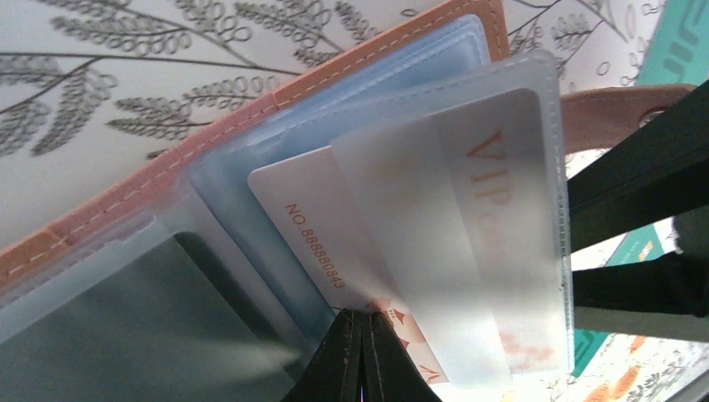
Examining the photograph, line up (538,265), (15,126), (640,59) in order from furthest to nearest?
(640,59) > (538,265) > (15,126)

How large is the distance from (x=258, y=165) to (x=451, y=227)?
4.1cm

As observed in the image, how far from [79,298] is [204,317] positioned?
0.021 meters

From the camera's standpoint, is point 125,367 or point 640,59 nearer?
point 125,367

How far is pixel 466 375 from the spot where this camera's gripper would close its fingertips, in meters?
0.037

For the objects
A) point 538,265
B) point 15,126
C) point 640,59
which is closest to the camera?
point 15,126

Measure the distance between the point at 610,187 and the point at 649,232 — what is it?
0.501ft

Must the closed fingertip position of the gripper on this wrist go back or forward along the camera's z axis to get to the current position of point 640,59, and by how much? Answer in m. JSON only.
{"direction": "forward", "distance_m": 0.035}

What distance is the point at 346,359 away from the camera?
0.221ft

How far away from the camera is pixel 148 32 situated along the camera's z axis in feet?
0.197

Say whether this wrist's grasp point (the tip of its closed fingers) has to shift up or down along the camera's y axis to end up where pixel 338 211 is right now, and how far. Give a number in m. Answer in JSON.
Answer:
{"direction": "up", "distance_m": 0.032}

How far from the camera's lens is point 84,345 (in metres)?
0.063

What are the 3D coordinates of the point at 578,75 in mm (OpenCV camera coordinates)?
(72, -40, 116)

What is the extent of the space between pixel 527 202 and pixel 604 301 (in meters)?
0.043

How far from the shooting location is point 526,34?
0.327ft

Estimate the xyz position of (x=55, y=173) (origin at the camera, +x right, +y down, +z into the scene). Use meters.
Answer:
(-0.051, -0.004, 0.060)

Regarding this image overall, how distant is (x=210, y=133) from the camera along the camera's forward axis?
69mm

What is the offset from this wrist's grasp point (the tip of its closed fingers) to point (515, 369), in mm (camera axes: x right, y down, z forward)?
(46, 16, 13)

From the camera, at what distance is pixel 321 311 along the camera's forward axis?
3.50 inches

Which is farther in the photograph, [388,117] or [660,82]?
[660,82]

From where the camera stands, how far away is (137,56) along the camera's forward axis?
2.38 inches

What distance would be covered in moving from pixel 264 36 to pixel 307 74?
1.1 cm

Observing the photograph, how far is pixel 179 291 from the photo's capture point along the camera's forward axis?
2.65 inches

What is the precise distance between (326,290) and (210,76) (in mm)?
53

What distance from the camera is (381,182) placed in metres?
0.069

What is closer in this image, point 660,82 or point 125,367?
point 125,367

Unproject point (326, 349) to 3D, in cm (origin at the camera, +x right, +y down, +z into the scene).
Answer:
(-0.6, 2.9, 7.0)
